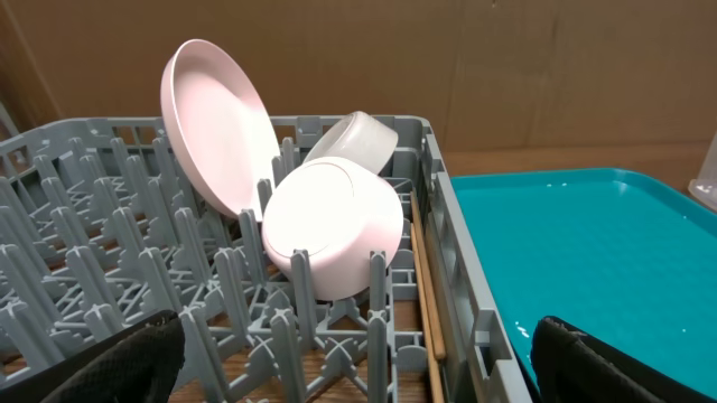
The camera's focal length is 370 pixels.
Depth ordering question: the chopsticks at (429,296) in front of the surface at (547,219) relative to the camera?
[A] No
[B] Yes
[B] Yes
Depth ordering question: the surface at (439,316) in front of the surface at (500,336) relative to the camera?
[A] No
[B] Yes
[A] No
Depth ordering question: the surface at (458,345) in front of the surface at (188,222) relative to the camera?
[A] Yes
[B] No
[A] Yes
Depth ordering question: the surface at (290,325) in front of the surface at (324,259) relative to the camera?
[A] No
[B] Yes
[B] Yes
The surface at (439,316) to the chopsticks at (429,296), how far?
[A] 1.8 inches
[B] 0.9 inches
[B] 0.9 inches
